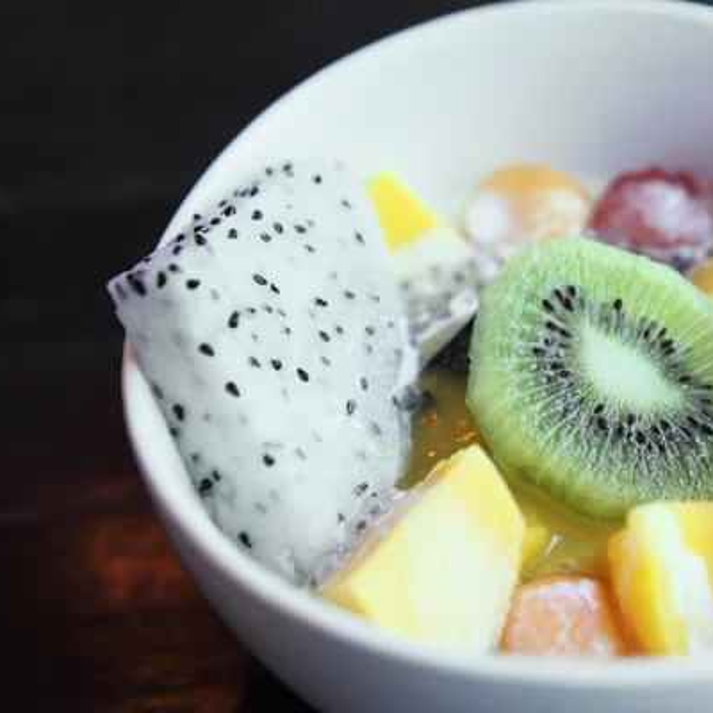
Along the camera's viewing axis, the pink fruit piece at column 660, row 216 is 12.7 inches out.
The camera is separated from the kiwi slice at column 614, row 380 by 11.3 inches.
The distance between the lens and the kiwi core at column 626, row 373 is 11.3 inches.
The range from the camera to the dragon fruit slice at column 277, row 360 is 10.7 inches.
